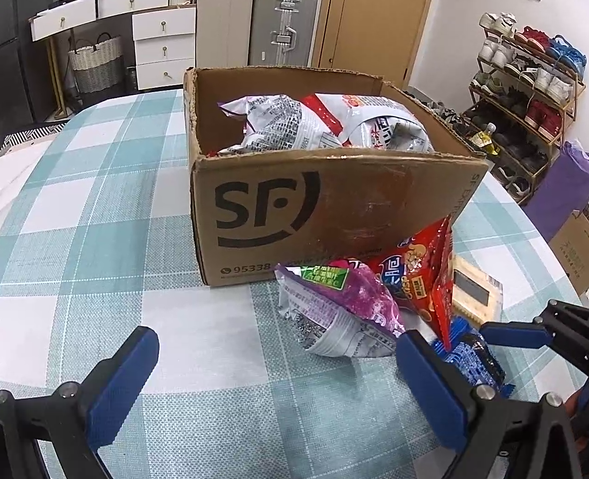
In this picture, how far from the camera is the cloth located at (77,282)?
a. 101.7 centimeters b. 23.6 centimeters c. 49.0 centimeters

b

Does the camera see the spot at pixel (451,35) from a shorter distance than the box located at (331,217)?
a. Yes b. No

b

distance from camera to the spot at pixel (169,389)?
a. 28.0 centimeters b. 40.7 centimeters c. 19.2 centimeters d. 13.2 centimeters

c

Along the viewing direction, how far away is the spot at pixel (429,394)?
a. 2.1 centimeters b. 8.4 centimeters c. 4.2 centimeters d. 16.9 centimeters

b

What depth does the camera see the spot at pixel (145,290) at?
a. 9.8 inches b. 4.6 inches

a

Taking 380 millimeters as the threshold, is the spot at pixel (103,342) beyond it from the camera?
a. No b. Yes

a

